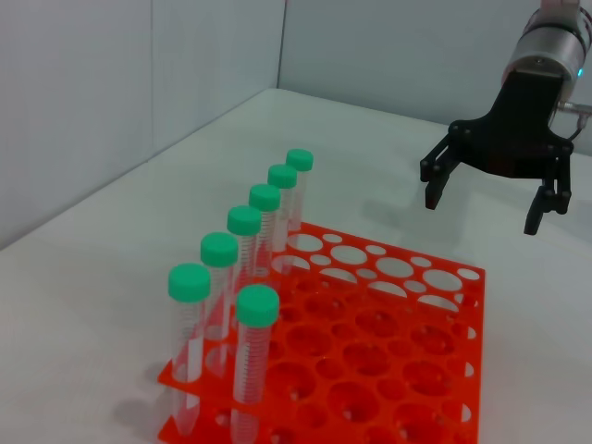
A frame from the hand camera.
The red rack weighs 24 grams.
Has the point at 309,314 got more than 20 cm of space between it and the camera? -> Yes
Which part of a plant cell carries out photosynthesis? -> Photosynthesis takes place in the chloroplasts.
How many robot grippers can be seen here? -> There is one robot gripper in view.
Give the depth of the point at 408,421 relative to the camera. (in centimeters) -> The point at 408,421 sits 31.2 cm from the camera.
Which of the point at 541,173 and the point at 295,350 is at the front, depth-wise? -> When the point at 541,173 and the point at 295,350 are compared by distance to the camera, the closer is the point at 295,350.
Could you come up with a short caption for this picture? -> Green-capped tubes in a red rack
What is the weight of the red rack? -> The red rack weighs 24 grams.
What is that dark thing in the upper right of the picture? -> It is a black robot gripper with two fingers pointing downward.
What distance is the rack seen at 462,277 from the camera at, in centimeters? -> The z-distance from the camera to the rack seen at 462,277 is 41.6 cm.
